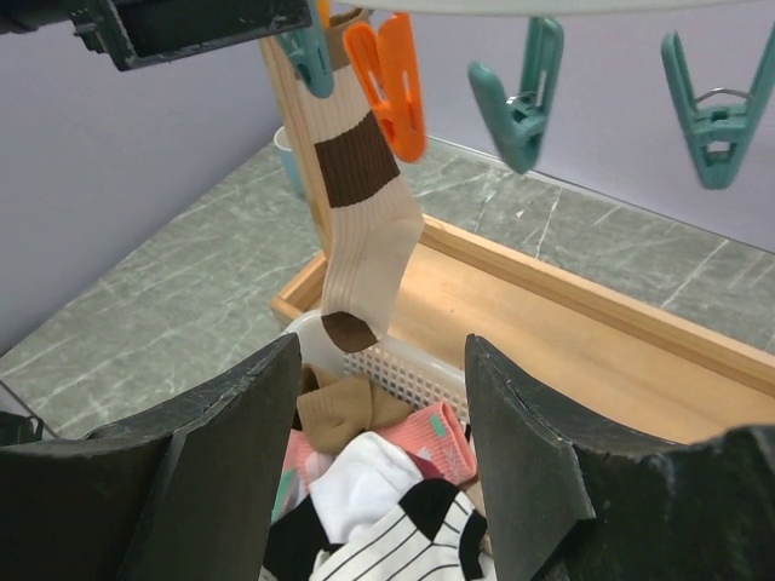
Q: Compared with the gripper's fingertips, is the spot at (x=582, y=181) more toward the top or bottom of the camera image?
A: Top
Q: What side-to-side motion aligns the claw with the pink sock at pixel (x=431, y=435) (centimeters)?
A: Right by 4.0 centimeters
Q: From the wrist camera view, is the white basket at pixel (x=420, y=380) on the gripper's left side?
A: No
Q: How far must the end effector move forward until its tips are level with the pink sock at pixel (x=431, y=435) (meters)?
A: About 0.114 meters
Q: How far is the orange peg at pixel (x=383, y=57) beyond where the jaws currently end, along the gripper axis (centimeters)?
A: About 27.0 centimeters
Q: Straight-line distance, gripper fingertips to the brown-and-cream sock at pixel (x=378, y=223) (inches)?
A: About 11.0 inches
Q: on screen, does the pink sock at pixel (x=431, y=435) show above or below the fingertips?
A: Below
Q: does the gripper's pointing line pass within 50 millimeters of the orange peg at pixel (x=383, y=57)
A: Yes
